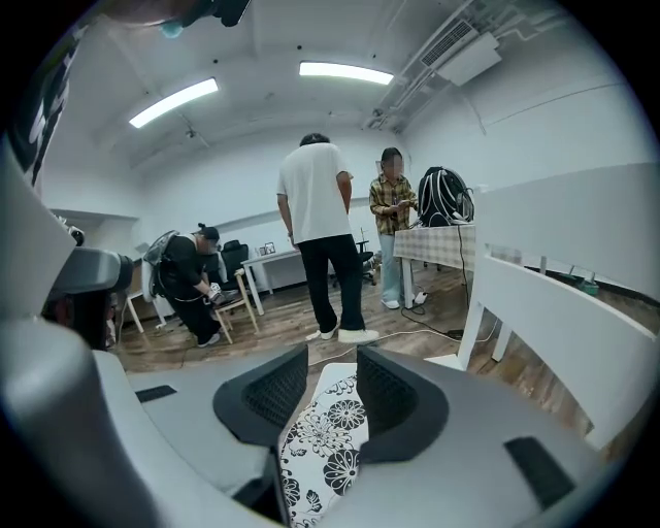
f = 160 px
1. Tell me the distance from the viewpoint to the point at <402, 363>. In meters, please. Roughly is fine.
0.07 m
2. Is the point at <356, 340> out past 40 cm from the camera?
yes
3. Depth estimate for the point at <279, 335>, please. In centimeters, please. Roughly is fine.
137 cm
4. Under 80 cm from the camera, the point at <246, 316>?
no
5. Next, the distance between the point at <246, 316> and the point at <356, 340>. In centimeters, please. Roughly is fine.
157 cm
